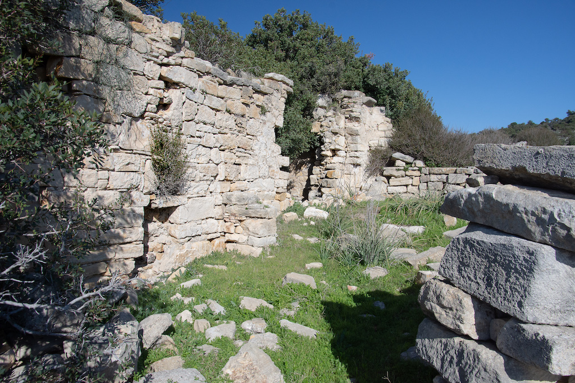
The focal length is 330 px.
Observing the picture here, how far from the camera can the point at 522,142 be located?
35.2 feet

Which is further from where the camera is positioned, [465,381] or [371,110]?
[371,110]

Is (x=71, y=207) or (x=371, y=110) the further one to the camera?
(x=371, y=110)

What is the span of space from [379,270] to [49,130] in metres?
4.65

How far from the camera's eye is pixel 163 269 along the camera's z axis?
5238 mm

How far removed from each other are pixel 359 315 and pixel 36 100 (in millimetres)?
3862

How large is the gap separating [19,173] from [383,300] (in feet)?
14.1

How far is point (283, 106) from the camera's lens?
795 centimetres

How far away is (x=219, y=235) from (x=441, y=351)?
4.38 meters

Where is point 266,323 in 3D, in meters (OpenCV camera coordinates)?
(-0.24, 1.52, 3.73)

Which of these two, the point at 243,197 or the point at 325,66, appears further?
the point at 325,66

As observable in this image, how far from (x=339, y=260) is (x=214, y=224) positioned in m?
2.35

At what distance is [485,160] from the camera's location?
101 inches

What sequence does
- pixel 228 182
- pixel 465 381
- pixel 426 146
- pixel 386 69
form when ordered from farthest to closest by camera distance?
pixel 386 69 → pixel 426 146 → pixel 228 182 → pixel 465 381

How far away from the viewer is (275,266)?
5.36 metres

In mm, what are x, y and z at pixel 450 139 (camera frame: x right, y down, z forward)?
(5384, -1705, 10742)

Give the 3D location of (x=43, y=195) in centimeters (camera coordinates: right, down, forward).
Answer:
(-266, 4, 355)

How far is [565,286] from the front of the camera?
2.00m

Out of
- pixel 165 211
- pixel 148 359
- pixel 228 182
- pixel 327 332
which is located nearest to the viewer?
pixel 148 359

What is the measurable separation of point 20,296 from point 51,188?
1.64m

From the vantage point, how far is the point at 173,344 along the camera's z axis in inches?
124

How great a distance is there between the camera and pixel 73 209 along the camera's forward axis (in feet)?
10.3

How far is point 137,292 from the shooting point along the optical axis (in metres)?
3.82
